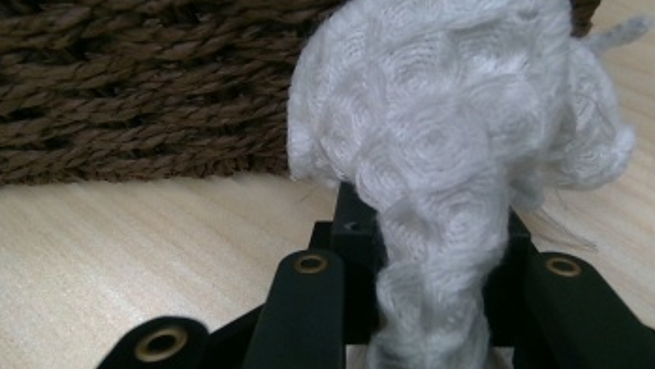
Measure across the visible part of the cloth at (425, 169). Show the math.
True size ≈ 6.5 cm
Endpoints: (290, 169), (623, 169)
Size in the image = 623 − 290 = 333 px
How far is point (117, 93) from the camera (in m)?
0.094
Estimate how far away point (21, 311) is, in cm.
11.4
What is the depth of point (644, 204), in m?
0.125
